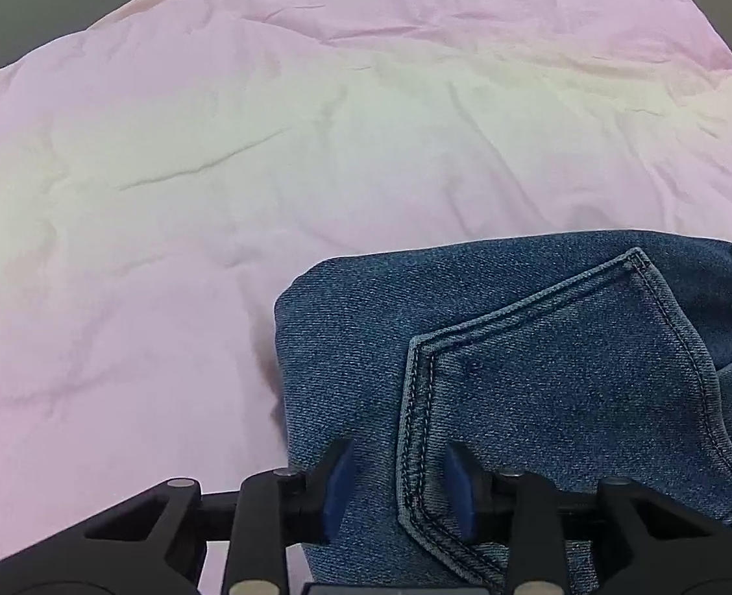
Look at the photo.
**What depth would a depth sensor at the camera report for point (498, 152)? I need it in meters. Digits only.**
0.327

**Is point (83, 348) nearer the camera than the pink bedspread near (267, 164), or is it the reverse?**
point (83, 348)

